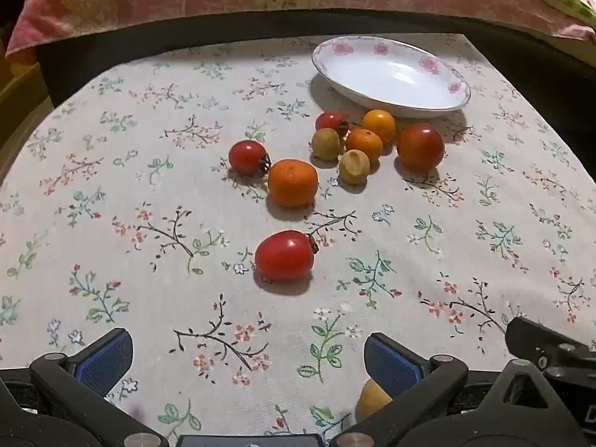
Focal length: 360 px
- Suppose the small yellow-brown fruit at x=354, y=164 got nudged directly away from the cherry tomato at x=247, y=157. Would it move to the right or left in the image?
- right
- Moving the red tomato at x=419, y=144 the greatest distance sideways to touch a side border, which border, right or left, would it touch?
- left
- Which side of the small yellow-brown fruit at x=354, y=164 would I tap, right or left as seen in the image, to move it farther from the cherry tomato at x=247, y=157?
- left
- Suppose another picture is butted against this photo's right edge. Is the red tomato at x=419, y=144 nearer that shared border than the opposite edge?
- yes
